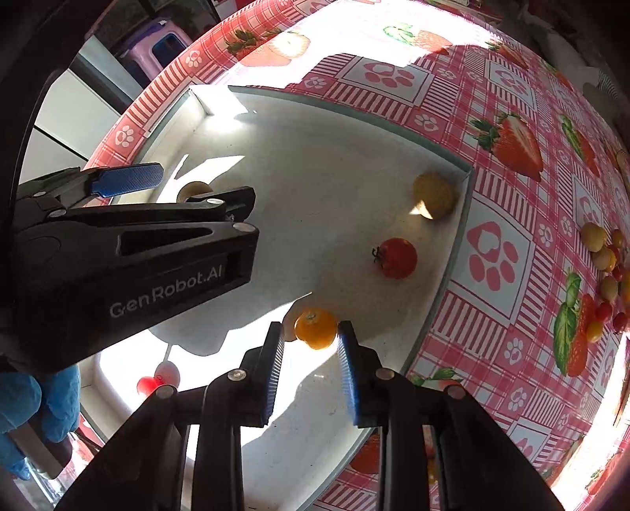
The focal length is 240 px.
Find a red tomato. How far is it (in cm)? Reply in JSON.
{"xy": [397, 258], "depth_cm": 11.5}
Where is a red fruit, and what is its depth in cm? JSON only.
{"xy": [148, 385], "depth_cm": 12.2}
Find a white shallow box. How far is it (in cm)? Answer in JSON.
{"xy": [457, 252], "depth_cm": 10.1}
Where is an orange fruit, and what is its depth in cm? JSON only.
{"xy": [316, 328], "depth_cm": 10.9}
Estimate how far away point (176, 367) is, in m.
0.136
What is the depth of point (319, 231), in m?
0.138
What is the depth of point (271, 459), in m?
0.121
